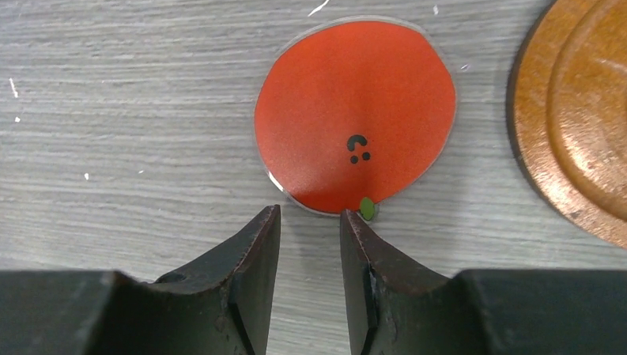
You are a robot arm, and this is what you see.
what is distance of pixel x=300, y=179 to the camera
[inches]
6.0 in
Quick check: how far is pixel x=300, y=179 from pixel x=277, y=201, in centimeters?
1.7 cm
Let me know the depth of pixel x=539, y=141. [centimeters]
12.0 cm
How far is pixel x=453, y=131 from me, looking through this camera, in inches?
5.4 in
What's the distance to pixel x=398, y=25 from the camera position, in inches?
5.4 in
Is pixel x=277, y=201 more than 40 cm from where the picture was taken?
no
